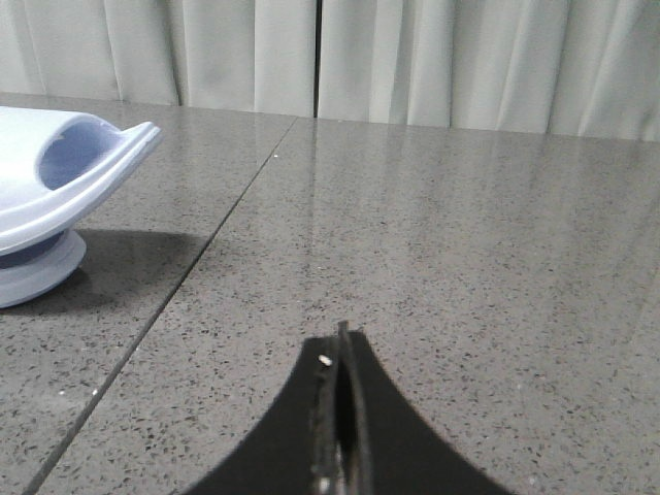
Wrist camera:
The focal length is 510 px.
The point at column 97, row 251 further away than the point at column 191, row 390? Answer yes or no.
yes
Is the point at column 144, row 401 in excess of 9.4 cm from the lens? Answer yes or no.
yes
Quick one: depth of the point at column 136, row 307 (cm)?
28.0 cm
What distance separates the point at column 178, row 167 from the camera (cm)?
49.5 cm
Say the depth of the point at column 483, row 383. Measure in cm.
24.1 cm
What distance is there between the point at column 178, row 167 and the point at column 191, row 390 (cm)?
31.2 cm
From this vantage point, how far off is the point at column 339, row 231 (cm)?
38.4 cm
